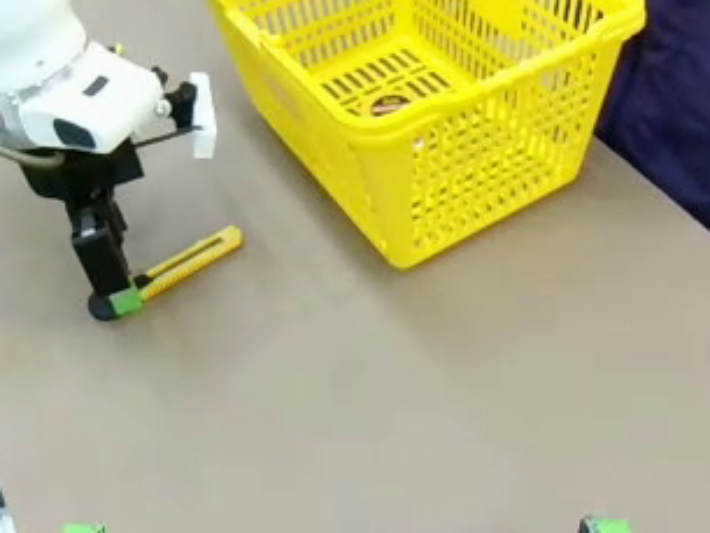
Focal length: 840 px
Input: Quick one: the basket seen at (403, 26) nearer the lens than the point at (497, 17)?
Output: No.
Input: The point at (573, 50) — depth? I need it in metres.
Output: 0.549 m.
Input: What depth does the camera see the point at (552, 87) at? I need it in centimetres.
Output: 57.9 cm.
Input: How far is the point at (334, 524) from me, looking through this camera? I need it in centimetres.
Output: 55.1 cm.
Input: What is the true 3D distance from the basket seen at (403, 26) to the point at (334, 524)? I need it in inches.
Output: 21.1 in.
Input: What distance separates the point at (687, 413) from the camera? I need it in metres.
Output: 0.570 m.
